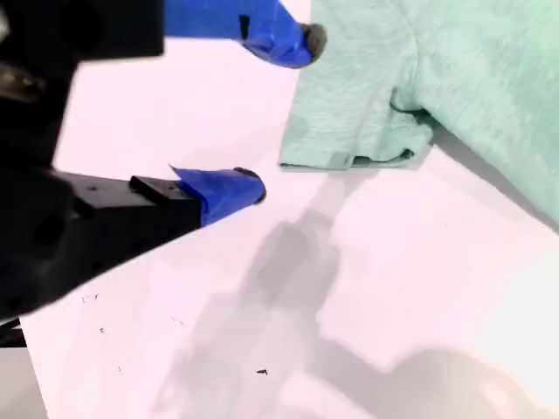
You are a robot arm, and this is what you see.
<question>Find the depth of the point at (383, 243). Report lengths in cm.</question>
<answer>9.6</answer>
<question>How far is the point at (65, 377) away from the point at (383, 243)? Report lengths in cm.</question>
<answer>20.0</answer>
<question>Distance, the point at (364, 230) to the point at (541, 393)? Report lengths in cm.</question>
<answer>5.3</answer>
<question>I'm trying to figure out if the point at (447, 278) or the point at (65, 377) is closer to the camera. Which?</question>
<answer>point at (447, 278)</answer>
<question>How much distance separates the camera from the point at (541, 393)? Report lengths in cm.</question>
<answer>7.1</answer>
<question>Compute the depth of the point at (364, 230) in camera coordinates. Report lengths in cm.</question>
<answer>10.0</answer>
